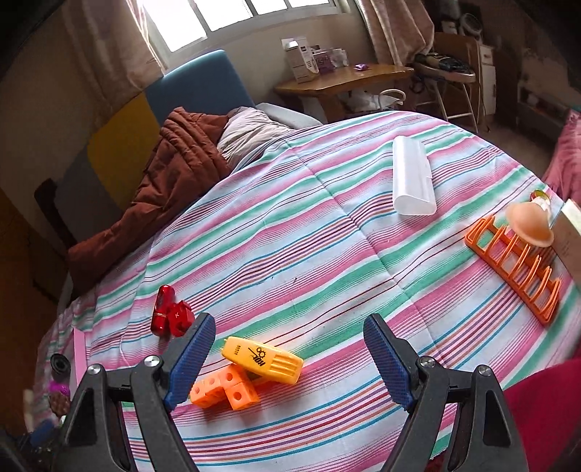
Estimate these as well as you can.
Query: Would the yellow case be farther from the viewpoint than pixel (x=435, y=239)?
Result: nope
Query: Where in the image do you see a red toy, and how far from the camera (in centimetres)?
Result: (x=170, y=314), 24.9 centimeters
Query: distance between pixel (x=114, y=322) and pixel (x=443, y=276) in centimetres? Use a full sentence.
Result: The direct distance between pixel (x=114, y=322) and pixel (x=443, y=276) works out to 48.0 centimeters.
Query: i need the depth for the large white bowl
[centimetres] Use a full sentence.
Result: This image doesn't seem to have a large white bowl in it.
